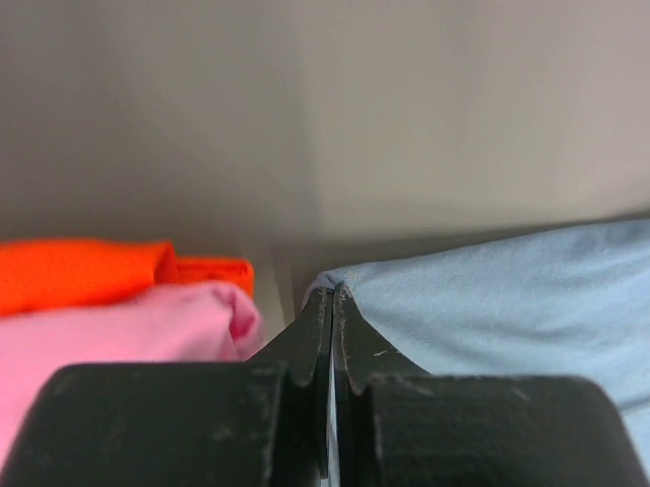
Let me know the depth of the surface at x=393, y=297. Give it in cm.
16.4

Let me know the depth of the surface at x=426, y=283. Give it in cm.
16.6

Let me know the depth of the surface at x=40, y=196. Give it in cm.
13.1

